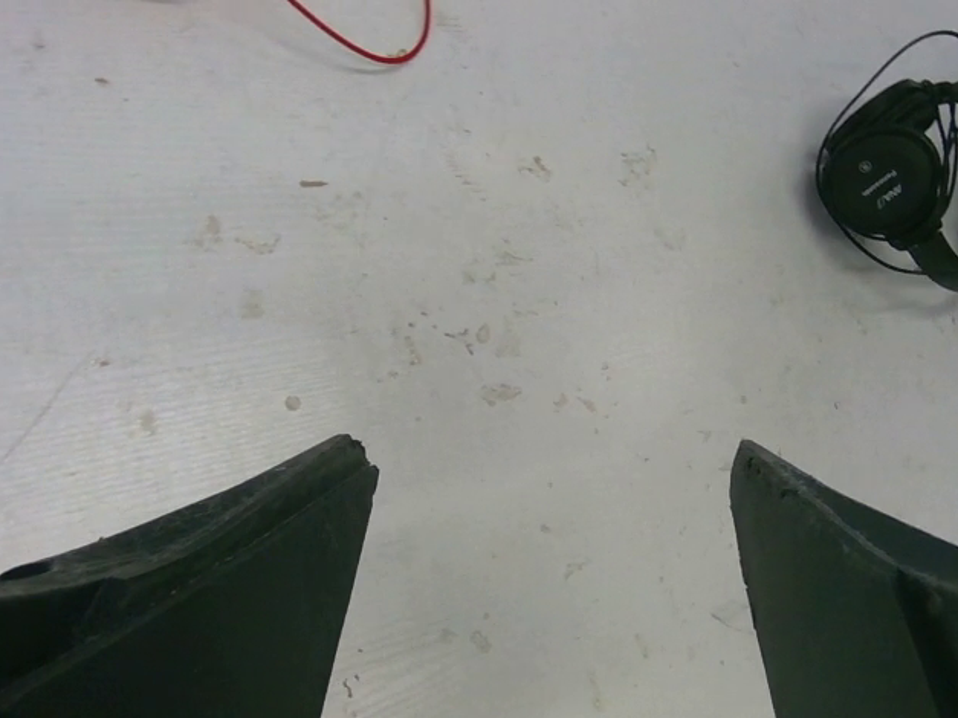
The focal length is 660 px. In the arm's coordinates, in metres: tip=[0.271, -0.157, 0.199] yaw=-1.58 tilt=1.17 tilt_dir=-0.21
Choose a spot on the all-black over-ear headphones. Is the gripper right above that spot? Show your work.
All-black over-ear headphones: at (883, 174)
Spot straight below the gripper: (393, 494)
Error right in the picture ≈ 0.279 m
Error up in the picture ≈ 0.206 m
Picture right, in the arm's axes = (cos(yaw), sin(yaw)) = (cos(-1.58), sin(-1.58)) = (-0.009, -1.000)
Picture up, in the arm's axes = (-sin(yaw), cos(yaw)) = (1.000, -0.009)
Move = error right × picture right + error up × picture up = 0.279 × (-0.009, -1.000) + 0.206 × (1.000, -0.009) = (0.203, -0.281) m
Goal = tip + move = (0.271, -0.157) + (0.203, -0.281) = (0.474, -0.438) m
Length of the move = √(0.203² + (-0.281)²) = 0.347 m
Lined up (within 0.02 m)? 0.347 ≥ 0.02, so no
